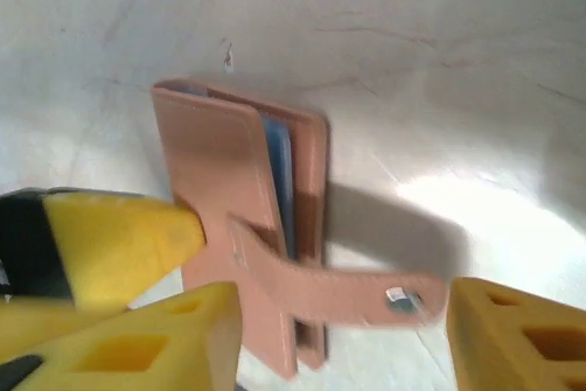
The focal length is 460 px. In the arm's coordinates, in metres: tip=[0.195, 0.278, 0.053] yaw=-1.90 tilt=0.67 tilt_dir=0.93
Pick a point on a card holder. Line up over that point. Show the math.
Card holder: pixel (213, 135)
Where the gripper would land: (442, 221)
Gap right in the image ≈ -0.073 m
Gap up in the image ≈ 0.017 m
Image right, in the arm's axes = (cos(yaw), sin(yaw)) = (cos(-1.90), sin(-1.90)) = (-0.323, -0.946)
Image up, in the arm's axes = (-sin(yaw), cos(yaw)) = (0.946, -0.323)
Move = gap right × image right + gap up × image up = -0.073 × (-0.323, -0.946) + 0.017 × (0.946, -0.323) = (0.040, 0.064) m
Goal = tip + move = (0.195, 0.278) + (0.040, 0.064) = (0.235, 0.342) m
Distance to move = √(0.040² + 0.064²) = 0.075 m
Lined up to begin with (within 0.02 m)? 0.075 ≥ 0.02, so no
